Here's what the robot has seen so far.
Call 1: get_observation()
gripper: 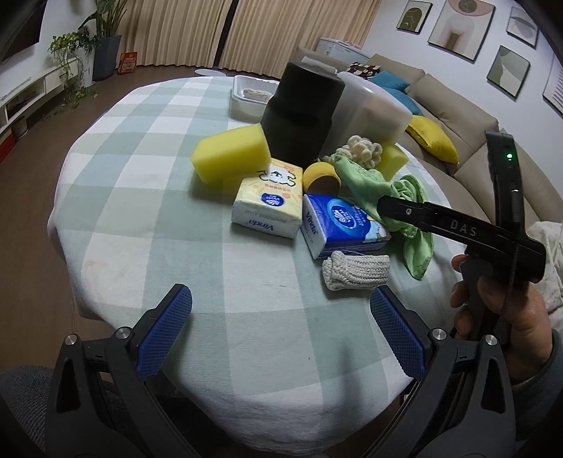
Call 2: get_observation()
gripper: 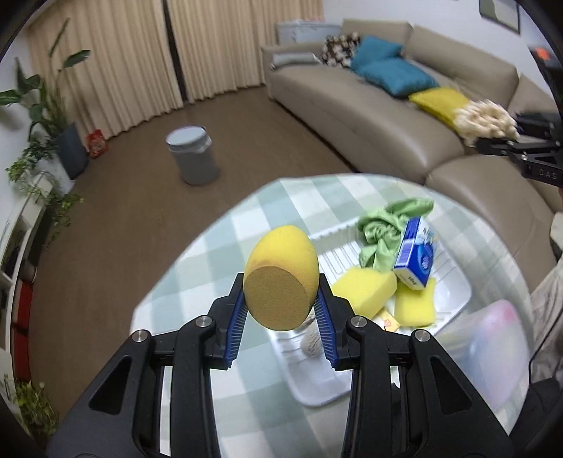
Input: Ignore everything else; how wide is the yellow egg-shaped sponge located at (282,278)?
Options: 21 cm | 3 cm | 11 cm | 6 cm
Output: 3 cm
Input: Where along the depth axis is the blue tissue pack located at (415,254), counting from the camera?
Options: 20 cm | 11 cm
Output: 20 cm
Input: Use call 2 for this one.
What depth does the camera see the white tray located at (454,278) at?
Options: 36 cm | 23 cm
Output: 23 cm
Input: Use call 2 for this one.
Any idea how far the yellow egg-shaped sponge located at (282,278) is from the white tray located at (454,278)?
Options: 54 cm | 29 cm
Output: 29 cm
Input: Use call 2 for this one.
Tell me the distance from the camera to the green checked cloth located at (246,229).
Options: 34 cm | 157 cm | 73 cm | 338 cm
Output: 34 cm
